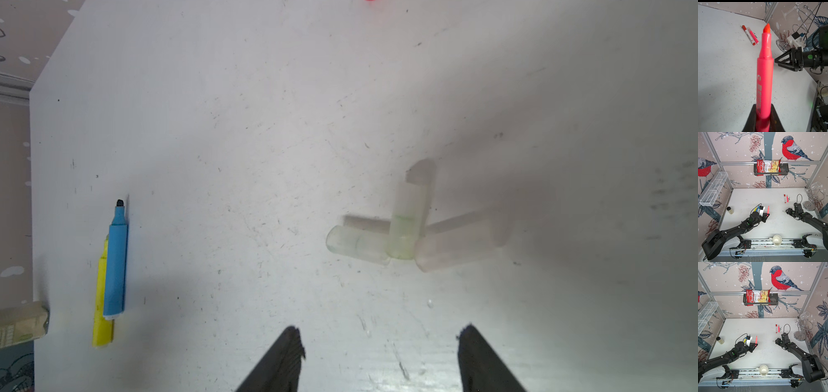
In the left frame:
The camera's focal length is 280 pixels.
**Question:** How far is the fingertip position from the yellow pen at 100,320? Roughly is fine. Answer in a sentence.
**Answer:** The yellow pen at 100,320 is located 0.40 meters from the end effector's fingertips.

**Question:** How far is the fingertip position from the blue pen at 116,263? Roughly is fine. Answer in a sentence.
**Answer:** The blue pen at 116,263 is located 0.36 meters from the end effector's fingertips.

